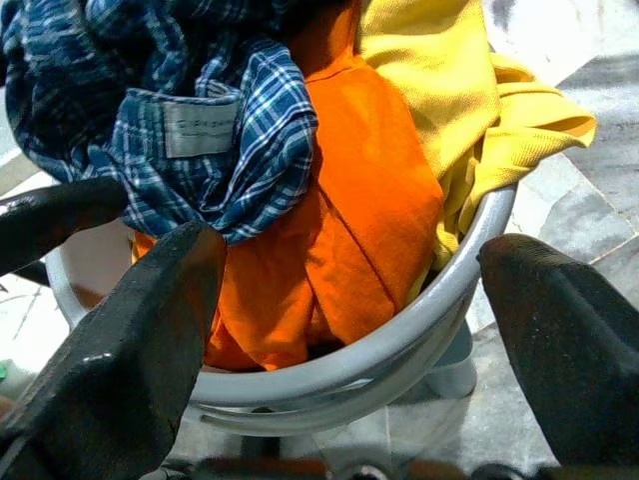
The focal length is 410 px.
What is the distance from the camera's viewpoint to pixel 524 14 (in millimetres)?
961

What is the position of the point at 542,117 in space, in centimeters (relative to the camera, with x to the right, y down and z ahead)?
(12.5, -6.8, 22.5)

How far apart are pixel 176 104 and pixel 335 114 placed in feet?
0.27

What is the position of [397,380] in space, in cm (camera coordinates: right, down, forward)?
(5.6, 10.3, 29.3)

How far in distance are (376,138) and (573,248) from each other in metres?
0.68

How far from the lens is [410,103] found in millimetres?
230

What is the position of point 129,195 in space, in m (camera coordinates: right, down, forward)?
(-0.097, -0.022, 0.204)

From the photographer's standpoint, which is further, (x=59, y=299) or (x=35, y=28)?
(x=59, y=299)

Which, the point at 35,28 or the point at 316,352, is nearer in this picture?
the point at 35,28

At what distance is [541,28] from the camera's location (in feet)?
3.07

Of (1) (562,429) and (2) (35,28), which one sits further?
(2) (35,28)

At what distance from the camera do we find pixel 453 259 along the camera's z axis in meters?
0.21

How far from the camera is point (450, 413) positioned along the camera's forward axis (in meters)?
0.69

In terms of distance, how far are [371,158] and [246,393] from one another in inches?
5.53

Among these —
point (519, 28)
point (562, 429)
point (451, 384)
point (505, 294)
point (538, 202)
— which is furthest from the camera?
point (519, 28)

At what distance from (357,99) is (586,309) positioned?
180 mm

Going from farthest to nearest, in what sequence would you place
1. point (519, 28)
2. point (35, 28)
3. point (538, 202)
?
point (519, 28) → point (538, 202) → point (35, 28)

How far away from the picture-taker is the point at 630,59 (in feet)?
2.79

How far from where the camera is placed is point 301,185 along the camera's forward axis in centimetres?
20.8

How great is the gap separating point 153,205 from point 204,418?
0.449 feet

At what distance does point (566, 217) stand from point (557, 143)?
652mm

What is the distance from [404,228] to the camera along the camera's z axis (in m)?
0.21

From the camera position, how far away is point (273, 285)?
0.25 metres
